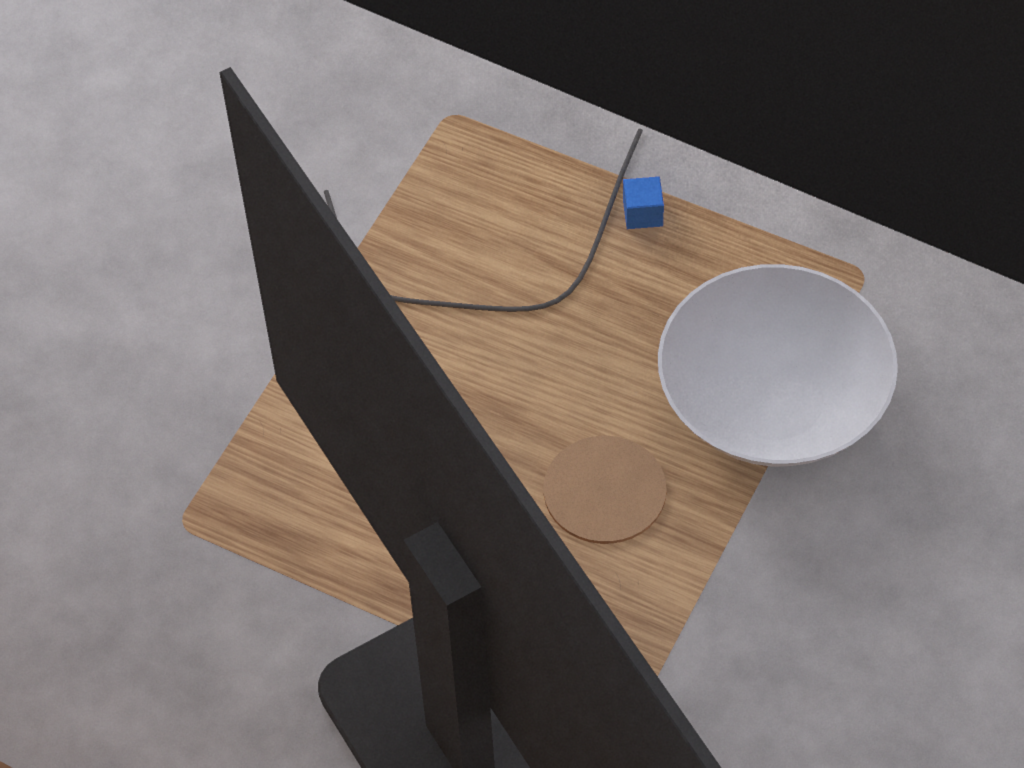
what depth is the coaster seen at x=604, y=489 at Around 6.5 ft.
In this picture, how far from the camera is the point at x=494, y=762? It's about 6.1 ft away.
Let me know the depth of the block seen at x=643, y=202. The depth is 6.9 ft.
Can you see whether the point at x=482, y=464 or the bowl seen at x=777, y=364 is farther from the camera? Probably the bowl seen at x=777, y=364.
Could you work out the distance between the coaster seen at x=604, y=489 and the block seen at x=643, y=202? Somewhere around 0.8 ft.
